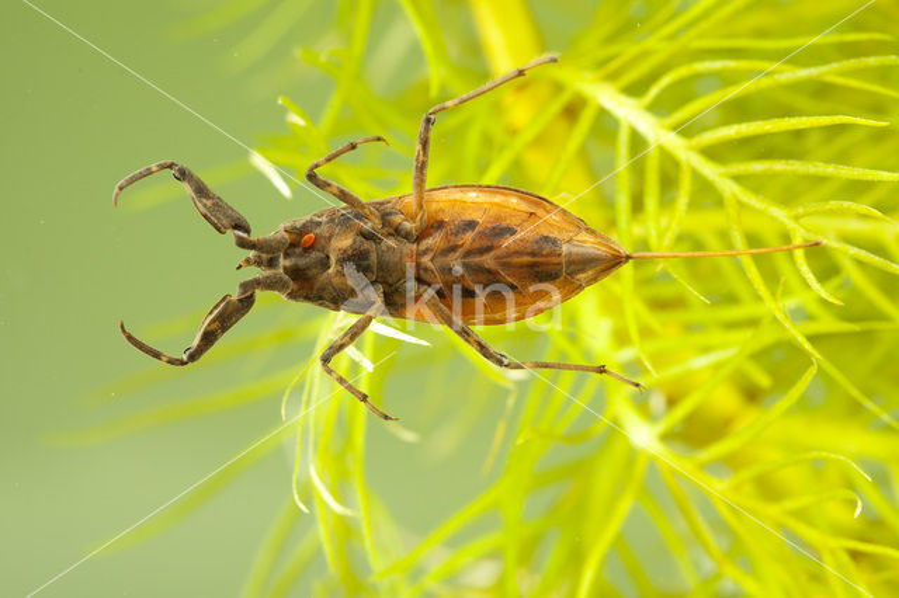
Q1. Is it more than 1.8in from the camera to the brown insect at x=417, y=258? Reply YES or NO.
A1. YES.

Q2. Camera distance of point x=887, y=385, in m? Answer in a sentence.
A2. From where the picture was taken, point x=887, y=385 is about 0.081m away.

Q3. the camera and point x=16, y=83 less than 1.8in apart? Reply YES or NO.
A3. NO.

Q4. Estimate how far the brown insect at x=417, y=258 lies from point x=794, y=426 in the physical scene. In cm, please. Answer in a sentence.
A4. The brown insect at x=417, y=258 lies at a distance from point x=794, y=426 of about 3.0cm.

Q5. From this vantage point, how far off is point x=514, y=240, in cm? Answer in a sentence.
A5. The distance between the lens and point x=514, y=240 is 6.0cm.

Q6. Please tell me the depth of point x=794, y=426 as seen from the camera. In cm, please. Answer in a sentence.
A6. The distance between the lens and point x=794, y=426 is 7.8cm.

